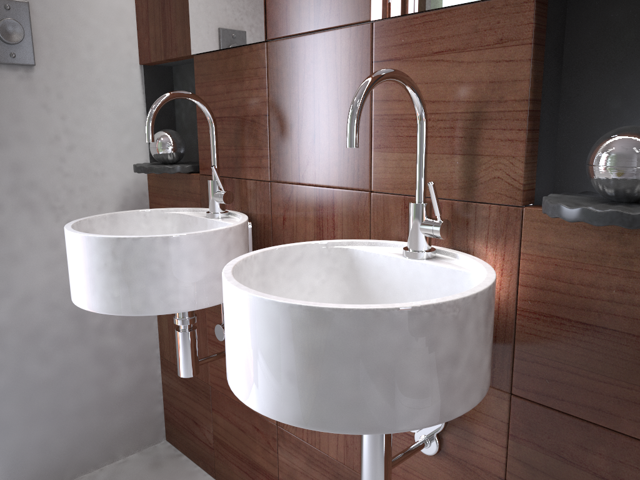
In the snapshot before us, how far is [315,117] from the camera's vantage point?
118 centimetres

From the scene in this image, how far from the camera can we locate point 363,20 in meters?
1.05

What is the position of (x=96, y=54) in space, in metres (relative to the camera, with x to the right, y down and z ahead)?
(-0.65, -0.54, 1.61)

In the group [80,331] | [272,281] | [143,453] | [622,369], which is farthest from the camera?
[143,453]

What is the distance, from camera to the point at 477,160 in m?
0.92

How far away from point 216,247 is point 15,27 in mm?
845

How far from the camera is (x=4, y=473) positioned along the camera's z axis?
5.24ft

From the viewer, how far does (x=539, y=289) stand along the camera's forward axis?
87cm

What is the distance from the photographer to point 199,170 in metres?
1.54

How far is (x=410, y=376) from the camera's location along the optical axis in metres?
0.68

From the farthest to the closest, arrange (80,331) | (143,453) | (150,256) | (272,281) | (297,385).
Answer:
1. (143,453)
2. (80,331)
3. (150,256)
4. (272,281)
5. (297,385)

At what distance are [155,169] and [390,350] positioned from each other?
1081mm

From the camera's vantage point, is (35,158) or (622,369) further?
(35,158)

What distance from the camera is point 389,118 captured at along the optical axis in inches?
40.8

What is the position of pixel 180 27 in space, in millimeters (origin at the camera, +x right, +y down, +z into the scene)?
(-377, -578, 1504)

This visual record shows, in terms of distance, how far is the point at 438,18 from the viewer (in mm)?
930

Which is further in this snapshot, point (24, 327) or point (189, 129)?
point (189, 129)

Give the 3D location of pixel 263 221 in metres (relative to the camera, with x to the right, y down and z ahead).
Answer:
(-0.14, -0.05, 1.36)

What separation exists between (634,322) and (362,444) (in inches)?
18.5

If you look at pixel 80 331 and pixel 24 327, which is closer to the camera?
pixel 24 327

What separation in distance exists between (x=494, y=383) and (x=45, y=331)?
1.29 m

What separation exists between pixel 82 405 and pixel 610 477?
1.49m

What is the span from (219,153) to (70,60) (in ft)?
1.75
